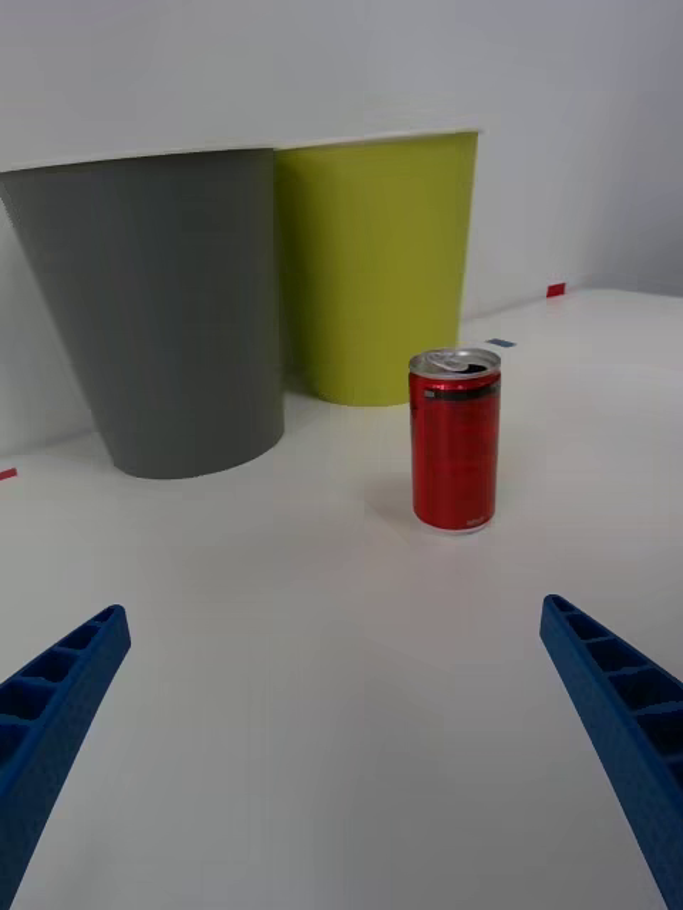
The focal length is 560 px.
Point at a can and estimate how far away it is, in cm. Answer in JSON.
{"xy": [454, 405], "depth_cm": 30.5}
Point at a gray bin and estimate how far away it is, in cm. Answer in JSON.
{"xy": [167, 302], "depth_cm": 37.5}
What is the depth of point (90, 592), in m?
0.326
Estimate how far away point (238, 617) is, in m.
0.294
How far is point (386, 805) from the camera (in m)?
0.200
